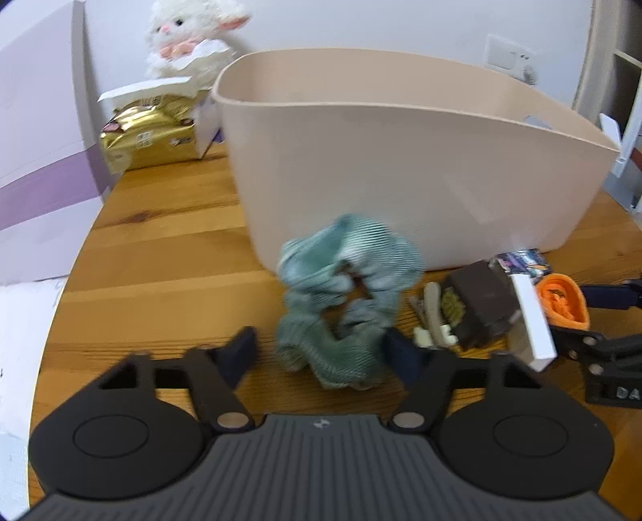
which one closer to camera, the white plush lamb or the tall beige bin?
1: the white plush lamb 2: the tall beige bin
2
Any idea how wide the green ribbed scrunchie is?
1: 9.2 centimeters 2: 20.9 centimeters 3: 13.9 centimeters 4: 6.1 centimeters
4
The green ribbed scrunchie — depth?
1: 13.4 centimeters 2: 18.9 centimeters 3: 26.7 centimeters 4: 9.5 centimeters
1
